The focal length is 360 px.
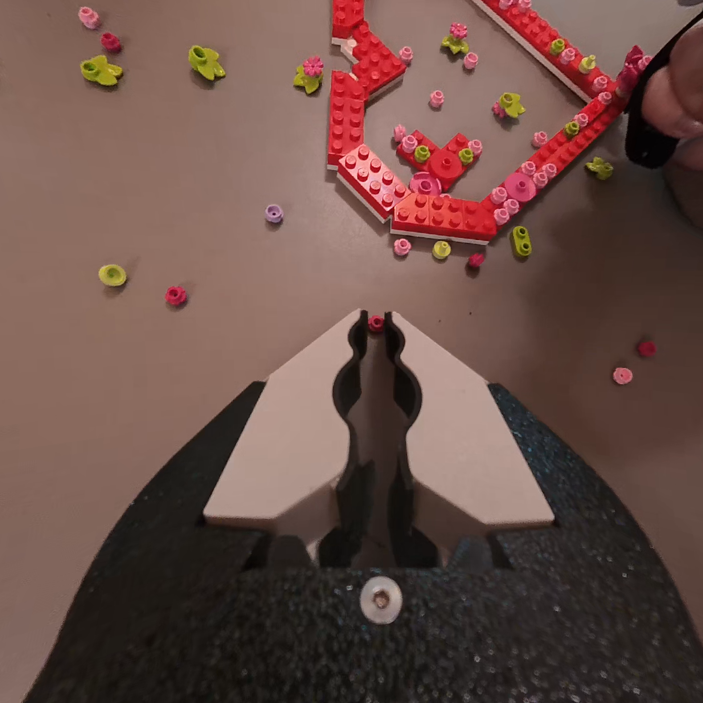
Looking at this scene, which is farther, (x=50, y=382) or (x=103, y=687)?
(x=50, y=382)

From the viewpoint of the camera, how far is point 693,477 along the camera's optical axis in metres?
0.152

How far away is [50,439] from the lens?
133 mm

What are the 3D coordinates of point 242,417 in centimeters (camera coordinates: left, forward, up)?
(2.5, 8.7, -1.5)

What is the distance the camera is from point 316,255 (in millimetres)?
160

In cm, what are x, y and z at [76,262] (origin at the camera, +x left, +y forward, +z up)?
(10.6, 14.9, 3.5)

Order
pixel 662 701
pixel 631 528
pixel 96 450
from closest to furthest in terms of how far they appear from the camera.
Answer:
1. pixel 662 701
2. pixel 631 528
3. pixel 96 450

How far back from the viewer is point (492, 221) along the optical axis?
0.160 meters

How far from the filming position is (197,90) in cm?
17.3

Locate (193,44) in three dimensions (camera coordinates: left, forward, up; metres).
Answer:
(0.075, 0.179, 0.148)

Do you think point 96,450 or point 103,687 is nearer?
point 103,687

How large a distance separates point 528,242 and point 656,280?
0.247 feet

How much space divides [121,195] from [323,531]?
6.24 inches

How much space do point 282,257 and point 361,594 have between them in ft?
0.442

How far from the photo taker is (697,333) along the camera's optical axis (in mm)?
171

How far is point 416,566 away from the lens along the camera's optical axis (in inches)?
5.26

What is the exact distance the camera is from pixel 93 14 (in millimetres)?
172

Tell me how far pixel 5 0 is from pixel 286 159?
142 millimetres

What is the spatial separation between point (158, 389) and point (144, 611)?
0.323ft

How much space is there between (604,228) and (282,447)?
0.200m

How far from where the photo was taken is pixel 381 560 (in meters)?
0.133

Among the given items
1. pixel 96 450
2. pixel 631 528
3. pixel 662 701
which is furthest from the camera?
pixel 96 450
